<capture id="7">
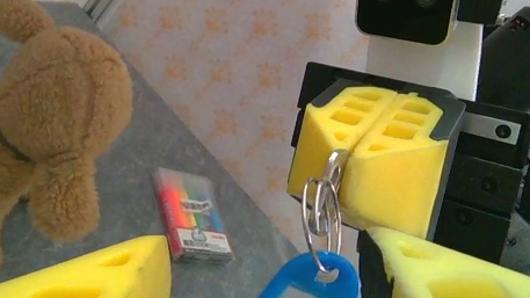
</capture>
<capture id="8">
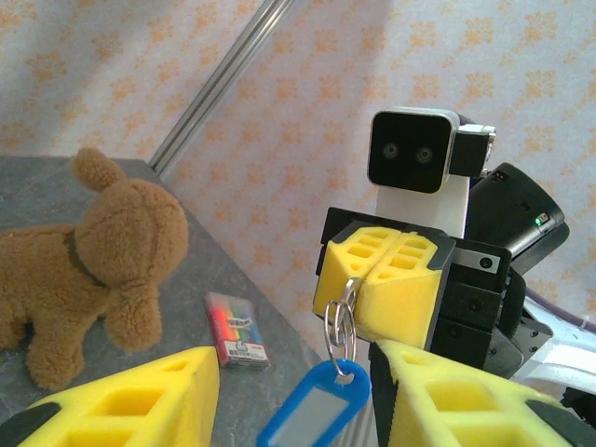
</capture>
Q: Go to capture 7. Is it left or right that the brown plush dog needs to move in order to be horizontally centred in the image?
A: right
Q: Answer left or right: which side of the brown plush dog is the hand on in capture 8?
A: right
